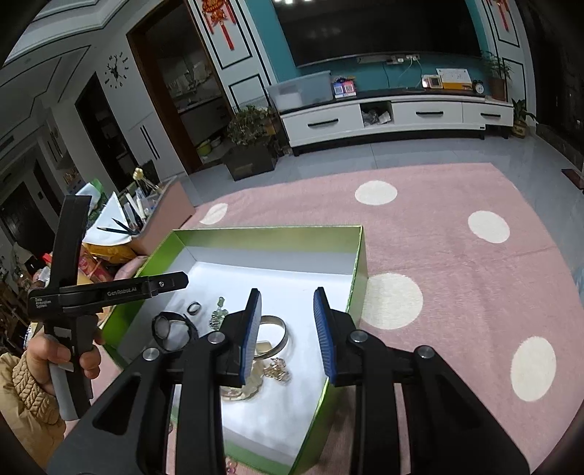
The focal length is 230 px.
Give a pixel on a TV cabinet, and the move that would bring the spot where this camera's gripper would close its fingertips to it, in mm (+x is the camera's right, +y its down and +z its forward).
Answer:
(394, 117), offset (771, -910, 1212)

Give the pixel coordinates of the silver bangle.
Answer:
(281, 334)

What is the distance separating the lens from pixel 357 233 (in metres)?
0.197

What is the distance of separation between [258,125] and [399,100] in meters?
1.158

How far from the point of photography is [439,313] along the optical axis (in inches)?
6.87

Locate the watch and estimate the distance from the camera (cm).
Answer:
[172, 327], 26.1 cm

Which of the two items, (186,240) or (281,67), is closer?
(186,240)

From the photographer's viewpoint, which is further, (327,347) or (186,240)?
(186,240)

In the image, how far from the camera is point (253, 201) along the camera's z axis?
44.7 cm

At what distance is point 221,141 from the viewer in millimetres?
3311

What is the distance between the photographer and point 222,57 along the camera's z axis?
4.809 feet

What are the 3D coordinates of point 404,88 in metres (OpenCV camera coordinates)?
(0.917, -1.179, 1.326)

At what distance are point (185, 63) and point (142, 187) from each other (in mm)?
4072

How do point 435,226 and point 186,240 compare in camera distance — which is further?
point 186,240

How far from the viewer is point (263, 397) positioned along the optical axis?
0.553 feet

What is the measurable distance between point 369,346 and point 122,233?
1.603ft

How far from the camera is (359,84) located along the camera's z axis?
148.1 cm

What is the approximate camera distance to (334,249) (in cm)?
22.3

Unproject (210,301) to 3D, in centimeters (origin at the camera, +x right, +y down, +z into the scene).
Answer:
(-10.6, 8.6, 28.1)

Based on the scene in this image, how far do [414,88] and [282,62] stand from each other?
1101 millimetres
